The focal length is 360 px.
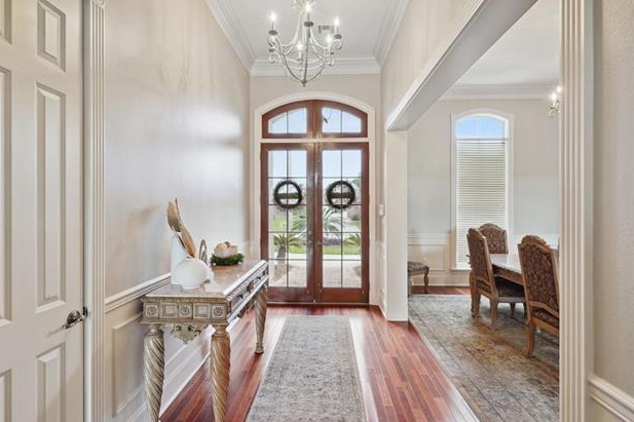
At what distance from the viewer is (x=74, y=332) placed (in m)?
1.69

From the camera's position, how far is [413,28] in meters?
3.15

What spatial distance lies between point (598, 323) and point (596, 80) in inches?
27.2

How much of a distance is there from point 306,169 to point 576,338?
4.34m

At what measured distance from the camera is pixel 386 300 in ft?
14.9

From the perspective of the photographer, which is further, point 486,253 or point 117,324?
point 486,253

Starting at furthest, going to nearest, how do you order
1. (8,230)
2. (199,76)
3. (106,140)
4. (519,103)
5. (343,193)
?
(519,103) > (343,193) > (199,76) > (106,140) > (8,230)

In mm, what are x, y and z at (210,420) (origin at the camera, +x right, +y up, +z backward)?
(-700, -1372, -2370)

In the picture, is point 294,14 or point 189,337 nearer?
point 189,337

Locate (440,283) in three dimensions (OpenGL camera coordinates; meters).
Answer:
(2.13, -1.26, -6.25)

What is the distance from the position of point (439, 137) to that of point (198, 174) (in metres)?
4.45

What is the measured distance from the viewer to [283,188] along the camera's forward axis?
5218mm

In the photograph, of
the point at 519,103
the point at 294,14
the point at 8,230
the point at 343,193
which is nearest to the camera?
the point at 8,230

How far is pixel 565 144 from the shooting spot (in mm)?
1124

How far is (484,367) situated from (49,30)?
3.76 m

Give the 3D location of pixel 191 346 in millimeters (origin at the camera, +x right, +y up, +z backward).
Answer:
(-1030, -1115, -2971)

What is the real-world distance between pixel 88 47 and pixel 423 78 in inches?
83.8

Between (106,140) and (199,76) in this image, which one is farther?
(199,76)

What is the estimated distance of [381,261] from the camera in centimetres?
495

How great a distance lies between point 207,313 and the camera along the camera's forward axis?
2.14 m

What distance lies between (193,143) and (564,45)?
269cm

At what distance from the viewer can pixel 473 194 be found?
6.24 m

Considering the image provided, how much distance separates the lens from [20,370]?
54.7 inches
